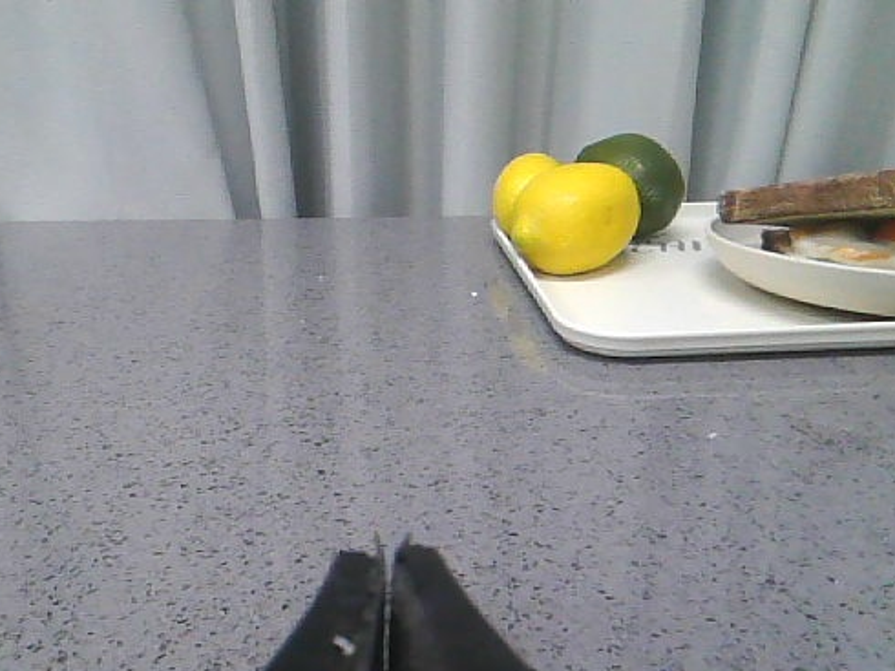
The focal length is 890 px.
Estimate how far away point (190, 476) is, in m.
0.32
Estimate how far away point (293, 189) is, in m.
0.71
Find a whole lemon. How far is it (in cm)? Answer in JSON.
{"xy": [576, 218], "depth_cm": 50.2}
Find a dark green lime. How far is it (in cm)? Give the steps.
Pixel: (640, 174)
Endpoints: (608, 138), (671, 218)
Size in pixels = sqrt((671 - 608)^2 + (218 - 138)^2) = 102 px
Real size: about 6.8 cm
Depth = focal length * real size / size in pixels = 890 * 6.8 / 102 = 59.3 cm
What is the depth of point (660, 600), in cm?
24.5
